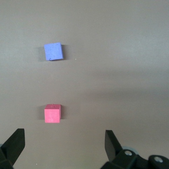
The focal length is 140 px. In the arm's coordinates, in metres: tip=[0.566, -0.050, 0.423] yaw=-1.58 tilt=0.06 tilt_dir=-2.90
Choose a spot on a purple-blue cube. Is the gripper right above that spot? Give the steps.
Purple-blue cube: at (54, 51)
Where the gripper would land: (69, 86)
Error right in the picture ≈ -0.054 m
Error up in the picture ≈ 0.140 m
Picture right, in the arm's axes = (cos(yaw), sin(yaw)) = (cos(-1.58), sin(-1.58)) = (-0.009, -1.000)
Picture up, in the arm's axes = (-sin(yaw), cos(yaw)) = (1.000, -0.009)
Move = error right × picture right + error up × picture up = -0.054 × (-0.009, -1.000) + 0.140 × (1.000, -0.009) = (0.140, 0.053) m
New position = tip + move = (0.566, -0.050) + (0.140, 0.053) = (0.706, 0.003) m
Distance to move = √(0.140² + 0.053²) = 0.150 m
Lined up (within 0.02 m)? 0.150 ≥ 0.02, so no
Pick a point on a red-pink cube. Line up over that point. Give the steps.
Red-pink cube: at (52, 113)
Where the gripper would land: (69, 86)
Error right in the picture ≈ -0.073 m
Error up in the picture ≈ -0.102 m
Picture right, in the arm's axes = (cos(yaw), sin(yaw)) = (cos(-1.58), sin(-1.58)) = (-0.009, -1.000)
Picture up, in the arm's axes = (-sin(yaw), cos(yaw)) = (1.000, -0.009)
Move = error right × picture right + error up × picture up = -0.073 × (-0.009, -1.000) + (-0.102) × (1.000, -0.009) = (-0.101, 0.074) m
New position = tip + move = (0.566, -0.050) + (-0.101, 0.074) = (0.465, 0.024) m
Distance to move = √((-0.101)² + 0.074²) = 0.125 m
Lined up before the move (within 0.02 m)? 0.125 ≥ 0.02, so no
